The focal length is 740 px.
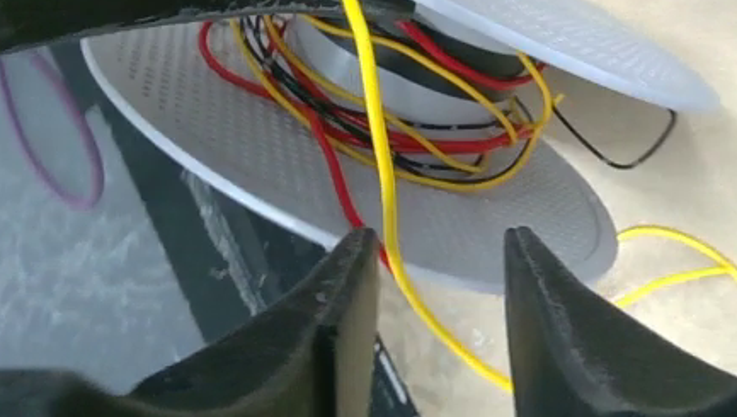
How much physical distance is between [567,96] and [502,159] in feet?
0.341

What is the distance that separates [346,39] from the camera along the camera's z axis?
21.1cm

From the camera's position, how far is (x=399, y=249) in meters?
0.189

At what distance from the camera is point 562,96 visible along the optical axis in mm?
329

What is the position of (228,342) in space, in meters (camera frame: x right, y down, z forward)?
(-0.016, 0.016, 0.091)

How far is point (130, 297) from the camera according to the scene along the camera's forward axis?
0.493m

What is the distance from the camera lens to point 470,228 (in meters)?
0.210

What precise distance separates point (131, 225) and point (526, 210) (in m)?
0.318

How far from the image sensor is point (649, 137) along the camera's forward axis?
313 millimetres

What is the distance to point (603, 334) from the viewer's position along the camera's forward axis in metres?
0.087

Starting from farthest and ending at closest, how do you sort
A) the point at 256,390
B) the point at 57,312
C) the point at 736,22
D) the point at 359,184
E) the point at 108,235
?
the point at 57,312
the point at 108,235
the point at 736,22
the point at 359,184
the point at 256,390

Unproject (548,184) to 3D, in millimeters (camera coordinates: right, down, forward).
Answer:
(63, -8, 253)

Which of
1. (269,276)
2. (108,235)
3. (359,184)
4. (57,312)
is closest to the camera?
(359,184)

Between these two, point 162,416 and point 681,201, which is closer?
point 162,416

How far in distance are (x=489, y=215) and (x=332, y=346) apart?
5.45 inches

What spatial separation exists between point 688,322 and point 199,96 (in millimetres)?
233

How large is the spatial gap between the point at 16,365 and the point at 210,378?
1.803 ft

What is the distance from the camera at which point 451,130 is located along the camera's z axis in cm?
22.9

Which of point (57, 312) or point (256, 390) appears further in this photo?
point (57, 312)

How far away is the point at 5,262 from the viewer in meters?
0.553

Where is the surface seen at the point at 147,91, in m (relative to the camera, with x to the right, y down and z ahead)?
(-0.057, -0.031, 0.199)

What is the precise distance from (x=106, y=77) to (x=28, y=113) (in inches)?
14.07

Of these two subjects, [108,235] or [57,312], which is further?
[57,312]
